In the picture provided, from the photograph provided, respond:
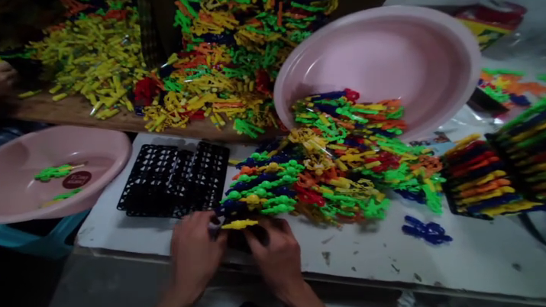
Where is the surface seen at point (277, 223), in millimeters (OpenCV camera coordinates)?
(4, 145, 384)

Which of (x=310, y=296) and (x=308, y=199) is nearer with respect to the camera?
(x=310, y=296)

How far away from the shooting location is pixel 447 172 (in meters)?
0.58

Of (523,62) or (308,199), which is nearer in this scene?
(308,199)

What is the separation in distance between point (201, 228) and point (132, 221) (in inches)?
6.27

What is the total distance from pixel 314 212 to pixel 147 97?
51.5cm

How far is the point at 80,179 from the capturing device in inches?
21.81

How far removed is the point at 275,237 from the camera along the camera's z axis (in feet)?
1.19

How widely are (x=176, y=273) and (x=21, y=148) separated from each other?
56.1cm

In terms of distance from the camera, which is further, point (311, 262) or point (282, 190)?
point (311, 262)

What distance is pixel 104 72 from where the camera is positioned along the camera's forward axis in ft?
1.77

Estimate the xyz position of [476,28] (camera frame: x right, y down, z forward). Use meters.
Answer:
(0.677, -0.567, 0.911)

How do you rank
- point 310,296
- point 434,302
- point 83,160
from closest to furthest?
1. point 310,296
2. point 83,160
3. point 434,302

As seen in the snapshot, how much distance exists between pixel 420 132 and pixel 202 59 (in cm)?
58.2

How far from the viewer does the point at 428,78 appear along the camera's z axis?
0.55 metres

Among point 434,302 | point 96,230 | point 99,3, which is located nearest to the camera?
point 96,230

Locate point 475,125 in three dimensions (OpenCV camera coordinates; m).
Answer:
(0.524, -0.099, 0.719)

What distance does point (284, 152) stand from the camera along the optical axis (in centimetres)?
50.7

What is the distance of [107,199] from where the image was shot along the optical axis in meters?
0.42

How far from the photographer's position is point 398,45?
0.52 metres

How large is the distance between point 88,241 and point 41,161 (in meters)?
0.40

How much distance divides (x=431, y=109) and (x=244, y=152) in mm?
402

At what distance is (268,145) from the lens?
21.62 inches
